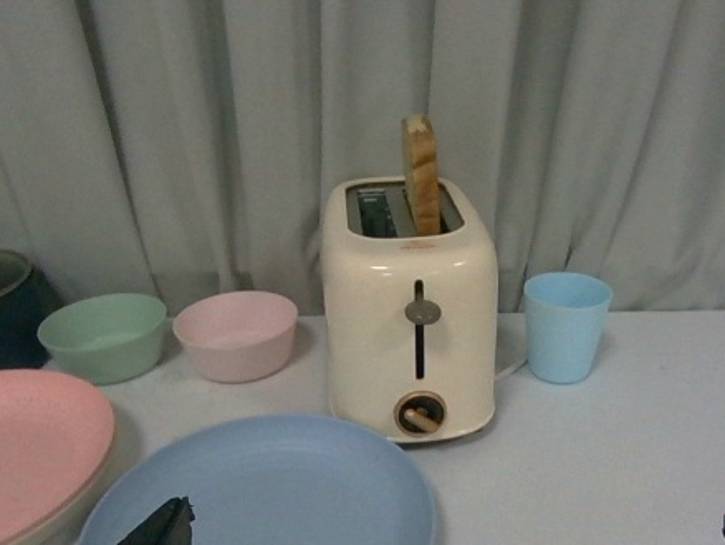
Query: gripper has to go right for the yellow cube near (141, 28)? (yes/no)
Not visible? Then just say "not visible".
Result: not visible
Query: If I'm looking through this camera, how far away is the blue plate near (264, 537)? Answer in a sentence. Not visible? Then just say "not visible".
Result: The blue plate near (264, 537) is at a depth of 44.1 cm.
